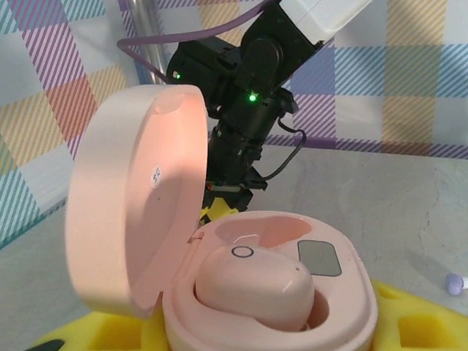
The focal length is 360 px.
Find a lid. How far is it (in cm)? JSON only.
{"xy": [114, 227], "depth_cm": 4.9}
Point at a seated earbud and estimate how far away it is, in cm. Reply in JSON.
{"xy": [265, 285], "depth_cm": 6.0}
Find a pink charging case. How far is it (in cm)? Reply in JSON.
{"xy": [157, 140], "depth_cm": 7.9}
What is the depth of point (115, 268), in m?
0.050
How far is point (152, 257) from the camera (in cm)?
7.9
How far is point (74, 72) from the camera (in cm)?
60.5
